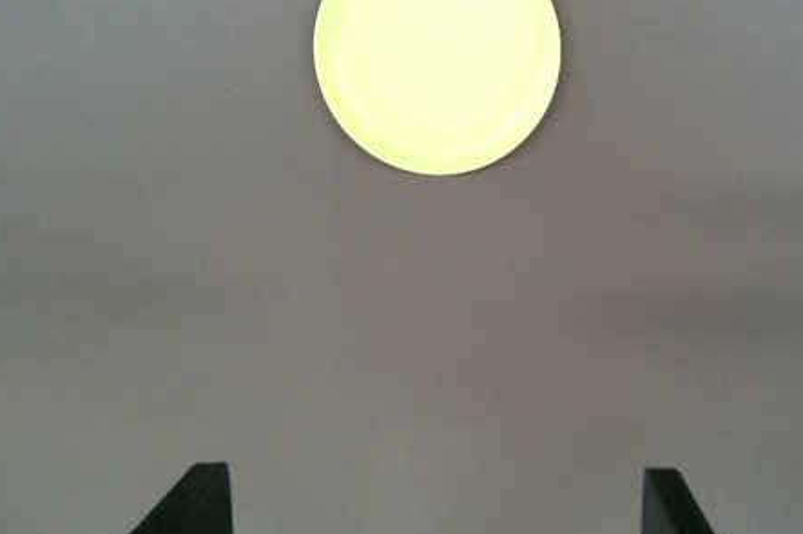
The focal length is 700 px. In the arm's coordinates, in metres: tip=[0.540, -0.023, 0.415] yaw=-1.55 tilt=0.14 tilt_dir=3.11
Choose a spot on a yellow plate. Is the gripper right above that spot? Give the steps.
Yellow plate: at (435, 38)
Where the gripper would land: (474, 175)
Error right in the picture: about -0.028 m
Error up in the picture: about 0.108 m
Picture right, in the arm's axes = (cos(yaw), sin(yaw)) = (cos(-1.55), sin(-1.55)) = (0.021, -1.000)
Picture up, in the arm's axes = (-sin(yaw), cos(yaw)) = (1.000, 0.021)
Move = error right * picture right + error up * picture up = -0.028 * (0.021, -1.000) + 0.108 * (1.000, 0.021) = (0.107, 0.030) m
New position = tip + move = (0.540, -0.023) + (0.107, 0.030) = (0.647, 0.007) m
Length of the move = sqrt(0.107^2 + 0.030^2) = 0.111 m
Lined up (within 0.02 m)? 0.111 >= 0.02, so no
